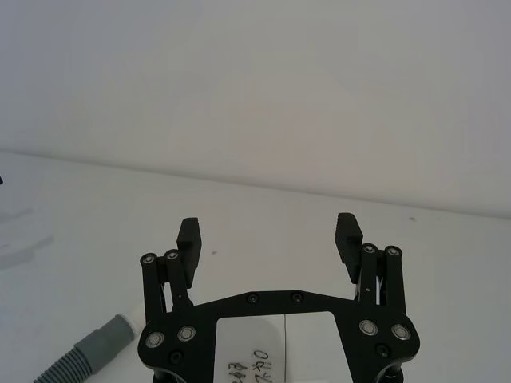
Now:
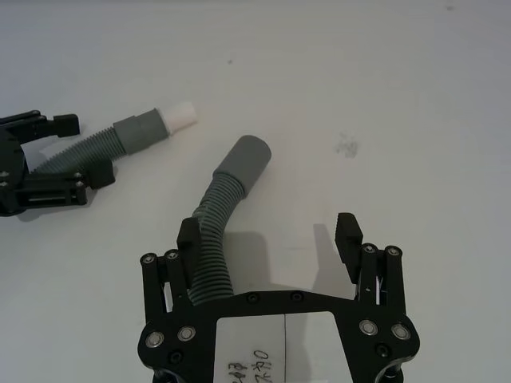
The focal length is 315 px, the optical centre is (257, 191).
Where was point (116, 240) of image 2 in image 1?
out of view
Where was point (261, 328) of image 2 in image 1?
moved
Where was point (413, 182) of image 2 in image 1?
out of view
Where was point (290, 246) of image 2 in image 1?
out of view
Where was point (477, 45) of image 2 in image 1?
[430, 267]
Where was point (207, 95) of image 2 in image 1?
hidden
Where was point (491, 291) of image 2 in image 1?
out of view
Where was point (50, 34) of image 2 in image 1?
[51, 204]
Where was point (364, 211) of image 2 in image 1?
out of view
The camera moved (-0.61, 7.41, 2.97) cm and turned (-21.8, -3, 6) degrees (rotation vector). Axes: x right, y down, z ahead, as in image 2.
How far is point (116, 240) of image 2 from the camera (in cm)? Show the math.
Same point in image 1: out of view, so can't triangulate
Estimated depth ~ 20.4 cm
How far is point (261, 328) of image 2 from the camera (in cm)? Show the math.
Same point in image 1: it moved, so can't triangulate
Estimated depth ~ 10.7 cm
